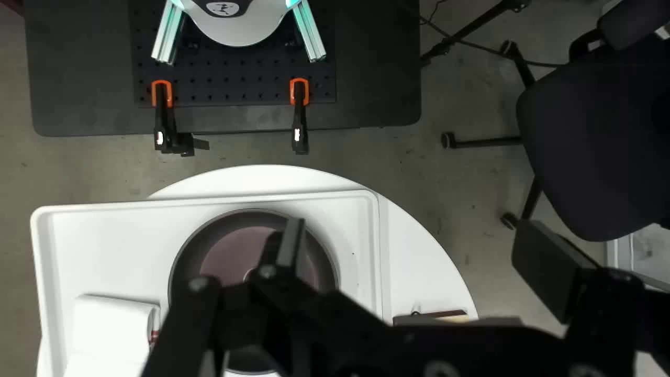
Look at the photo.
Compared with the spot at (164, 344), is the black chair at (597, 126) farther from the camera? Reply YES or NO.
YES
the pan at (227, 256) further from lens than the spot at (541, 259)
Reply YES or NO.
YES
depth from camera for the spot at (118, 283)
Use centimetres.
~74.8 centimetres
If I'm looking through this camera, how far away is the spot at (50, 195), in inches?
~54.9 inches
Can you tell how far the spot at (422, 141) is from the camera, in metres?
~1.476 metres
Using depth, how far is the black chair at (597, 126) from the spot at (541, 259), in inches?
~41.9 inches
